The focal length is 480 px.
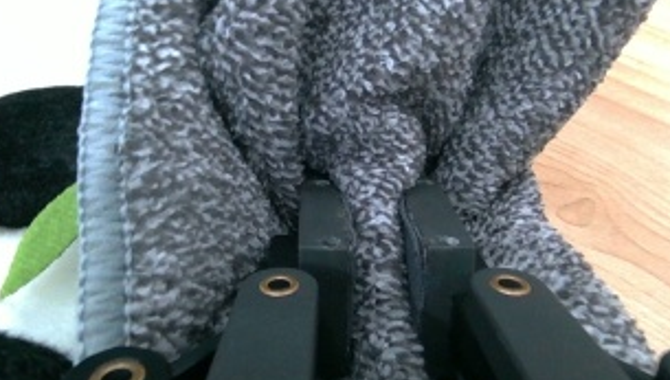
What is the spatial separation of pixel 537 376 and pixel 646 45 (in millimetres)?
224

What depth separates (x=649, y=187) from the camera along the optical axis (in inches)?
7.45

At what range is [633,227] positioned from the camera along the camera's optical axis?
18.3 cm

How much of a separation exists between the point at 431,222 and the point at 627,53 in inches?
7.64

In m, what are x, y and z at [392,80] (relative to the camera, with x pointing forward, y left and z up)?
(0.085, -0.010, 0.020)

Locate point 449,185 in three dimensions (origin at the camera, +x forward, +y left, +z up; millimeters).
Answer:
(103, -24, 1)

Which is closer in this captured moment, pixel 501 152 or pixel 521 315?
pixel 521 315

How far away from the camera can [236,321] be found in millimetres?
64

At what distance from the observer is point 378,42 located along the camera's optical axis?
0.084 metres

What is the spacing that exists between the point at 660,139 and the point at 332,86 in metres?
0.173

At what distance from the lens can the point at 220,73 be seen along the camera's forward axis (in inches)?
3.23

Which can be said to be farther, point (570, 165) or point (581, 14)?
point (570, 165)

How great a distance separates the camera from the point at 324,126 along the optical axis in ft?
0.297

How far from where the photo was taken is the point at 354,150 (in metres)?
0.093

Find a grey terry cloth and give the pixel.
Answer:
[389,62]

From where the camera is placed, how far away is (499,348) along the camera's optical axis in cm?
6.1
